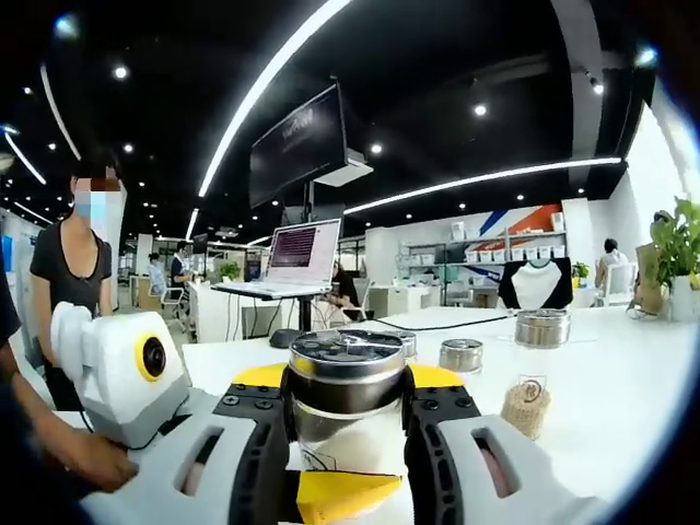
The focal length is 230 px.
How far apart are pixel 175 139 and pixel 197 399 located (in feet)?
13.60

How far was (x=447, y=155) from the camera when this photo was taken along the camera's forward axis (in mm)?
3365

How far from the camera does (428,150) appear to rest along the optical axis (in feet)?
10.86

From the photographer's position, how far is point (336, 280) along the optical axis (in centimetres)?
265.2

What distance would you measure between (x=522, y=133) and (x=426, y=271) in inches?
154.73

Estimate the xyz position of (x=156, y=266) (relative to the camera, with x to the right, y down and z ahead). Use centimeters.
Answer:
(-303.7, 6.5, 275.4)

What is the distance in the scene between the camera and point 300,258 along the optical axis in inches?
33.04

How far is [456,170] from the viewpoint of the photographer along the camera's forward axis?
3.76 m

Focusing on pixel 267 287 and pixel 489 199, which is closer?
pixel 267 287

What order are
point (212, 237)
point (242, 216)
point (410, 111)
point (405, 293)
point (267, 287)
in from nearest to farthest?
point (267, 287)
point (410, 111)
point (405, 293)
point (242, 216)
point (212, 237)

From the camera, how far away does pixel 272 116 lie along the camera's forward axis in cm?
261.8

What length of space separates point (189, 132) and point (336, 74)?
7.673 feet

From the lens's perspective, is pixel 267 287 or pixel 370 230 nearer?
pixel 267 287

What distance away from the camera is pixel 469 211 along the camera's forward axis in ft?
16.66

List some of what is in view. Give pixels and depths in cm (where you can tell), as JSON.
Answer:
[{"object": "lid", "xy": [343, 366], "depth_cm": 7.6}, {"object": "table", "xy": [623, 377]}, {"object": "standing person", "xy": [71, 273]}, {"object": "laptop", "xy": [304, 253], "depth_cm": 83.8}]

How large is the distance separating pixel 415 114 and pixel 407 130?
38.0 cm

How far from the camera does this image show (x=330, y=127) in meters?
0.66

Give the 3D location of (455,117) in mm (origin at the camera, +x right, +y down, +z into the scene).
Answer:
(1454, -1953, 2419)
